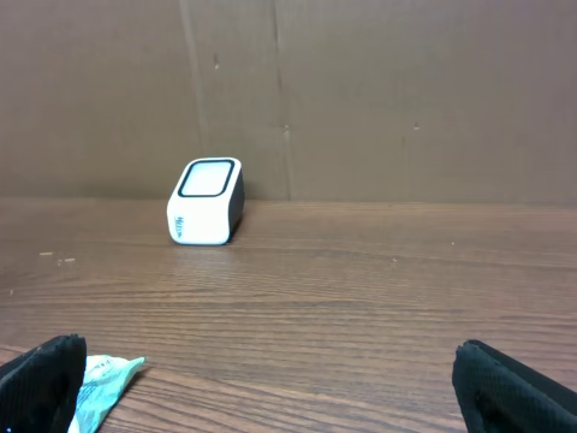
In terms of distance from the camera, by what margin does the spot at column 364, row 128 exceed the spot at column 423, row 260?
=> By about 11.8 centimetres.
Can you tell how far the spot at column 97, row 190 is from the camera?
=> Estimated at 77.1 centimetres.
What's the length of the vector from the spot at column 364, row 128 to the spot at column 53, row 136?
=> My estimate is 59.5 centimetres.
What's the range from the camera to the spot at column 39, row 267?
=> Depth: 52.5 centimetres.
